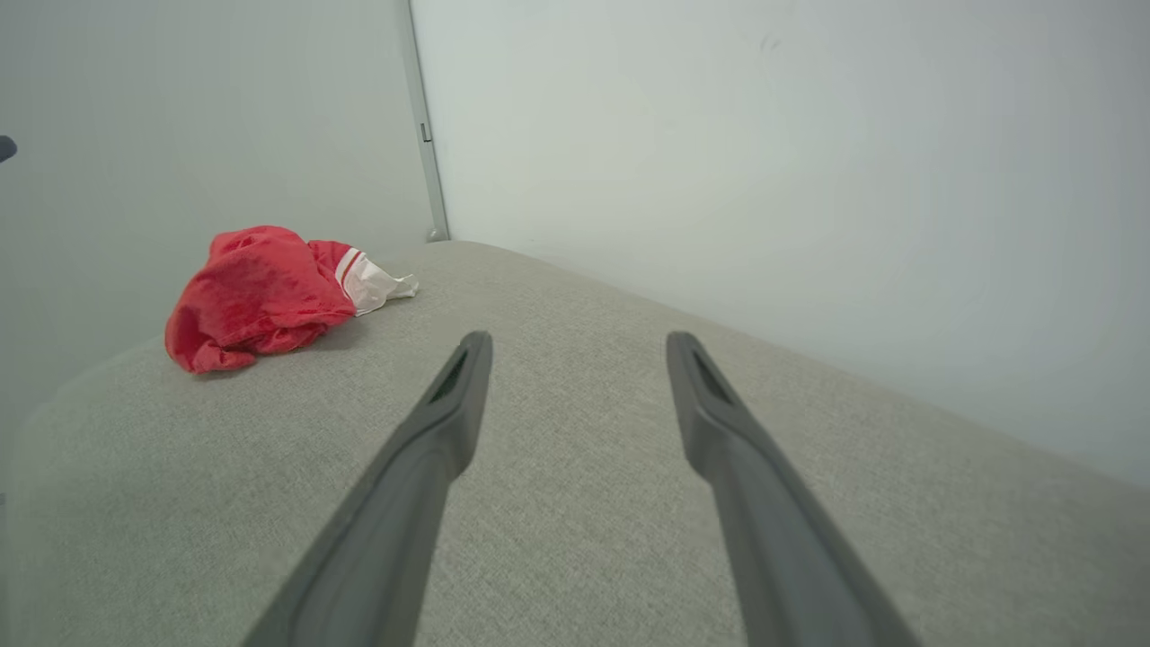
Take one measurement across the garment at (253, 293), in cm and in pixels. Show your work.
Physical span ≈ 19.1 cm
Endpoints: (166, 324), (366, 254)
Span in pixels = √((366 − 166)² + (324 − 254)²) = 212 px
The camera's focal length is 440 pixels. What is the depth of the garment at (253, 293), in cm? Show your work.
Depth = focal length × physical span ÷ span in pixels = 440 × 19.1 ÷ 212 = 39.6 cm
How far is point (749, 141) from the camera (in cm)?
51.4
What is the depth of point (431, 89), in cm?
87.0
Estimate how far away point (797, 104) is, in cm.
46.8
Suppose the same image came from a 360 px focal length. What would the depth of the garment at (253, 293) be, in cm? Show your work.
Depth = focal length × physical span ÷ span in pixels = 360 × 19.1 ÷ 212 = 32.4 cm
